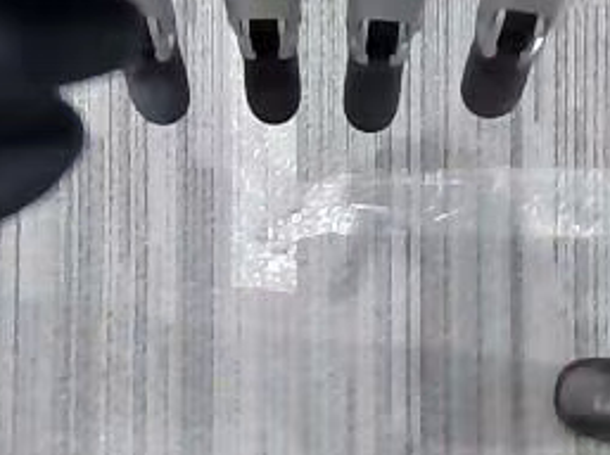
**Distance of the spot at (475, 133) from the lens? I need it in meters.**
Roughly 0.594 m.

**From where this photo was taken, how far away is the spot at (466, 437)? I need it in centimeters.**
Roughly 60.3 cm.

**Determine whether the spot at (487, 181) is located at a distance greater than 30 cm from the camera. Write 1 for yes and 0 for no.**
1

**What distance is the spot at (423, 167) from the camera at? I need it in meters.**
Roughly 0.599 m.

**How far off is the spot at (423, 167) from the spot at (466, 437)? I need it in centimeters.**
Roughly 21.9 cm.

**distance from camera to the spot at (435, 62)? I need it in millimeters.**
Roughly 595 mm.

